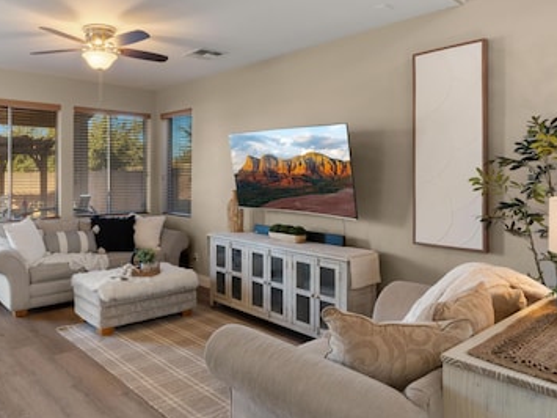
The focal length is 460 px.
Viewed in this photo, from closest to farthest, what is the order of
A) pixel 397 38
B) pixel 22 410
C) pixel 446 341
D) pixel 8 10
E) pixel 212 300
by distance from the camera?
pixel 446 341 → pixel 22 410 → pixel 8 10 → pixel 397 38 → pixel 212 300

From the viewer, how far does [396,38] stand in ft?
13.5

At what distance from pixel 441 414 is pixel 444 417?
0.01 metres

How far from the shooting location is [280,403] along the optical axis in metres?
1.85

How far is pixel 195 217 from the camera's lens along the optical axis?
6121mm

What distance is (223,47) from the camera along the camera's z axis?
4624 mm

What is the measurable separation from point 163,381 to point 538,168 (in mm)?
2880

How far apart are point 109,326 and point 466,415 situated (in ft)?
10.3

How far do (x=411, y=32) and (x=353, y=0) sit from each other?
692mm

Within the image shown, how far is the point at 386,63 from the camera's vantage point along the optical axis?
13.7 ft

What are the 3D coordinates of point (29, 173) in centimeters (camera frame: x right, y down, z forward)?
(-317, -46, 542)

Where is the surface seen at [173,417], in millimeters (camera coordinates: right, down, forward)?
(-641, 1265, 2697)

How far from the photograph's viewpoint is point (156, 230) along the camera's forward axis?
5.73 metres

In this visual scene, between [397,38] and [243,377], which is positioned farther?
[397,38]

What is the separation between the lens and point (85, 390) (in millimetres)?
2918

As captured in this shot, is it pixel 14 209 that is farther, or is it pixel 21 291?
pixel 14 209

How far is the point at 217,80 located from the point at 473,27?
2.97 metres

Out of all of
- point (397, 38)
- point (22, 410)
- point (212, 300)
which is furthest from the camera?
point (212, 300)

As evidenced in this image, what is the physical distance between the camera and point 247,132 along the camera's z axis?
5.14 m

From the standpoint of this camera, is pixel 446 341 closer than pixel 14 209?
Yes

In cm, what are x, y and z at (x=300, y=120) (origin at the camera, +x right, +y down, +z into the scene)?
(19, -90, 484)

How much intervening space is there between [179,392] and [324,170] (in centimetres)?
227

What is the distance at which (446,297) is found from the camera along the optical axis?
7.84ft
